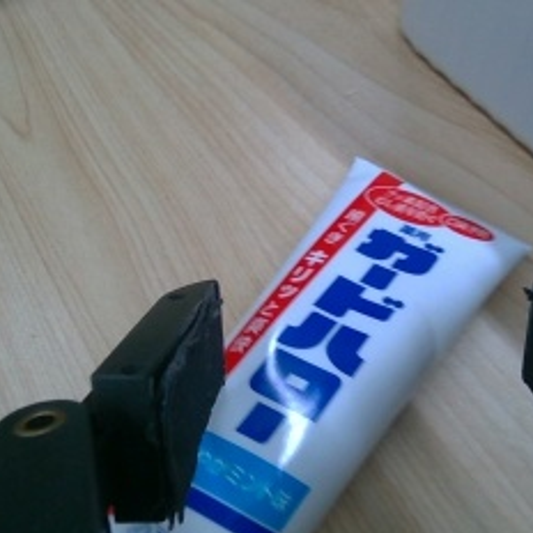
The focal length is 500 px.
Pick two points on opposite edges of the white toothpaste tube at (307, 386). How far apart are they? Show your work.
Real span ≈ 4.2 cm
Edge pixels: (233, 334), (379, 437)
Apparent span = √((379 − 233)² + (437 − 334)²) = 179 px
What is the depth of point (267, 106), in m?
0.19
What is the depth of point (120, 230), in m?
0.16
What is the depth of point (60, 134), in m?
0.18
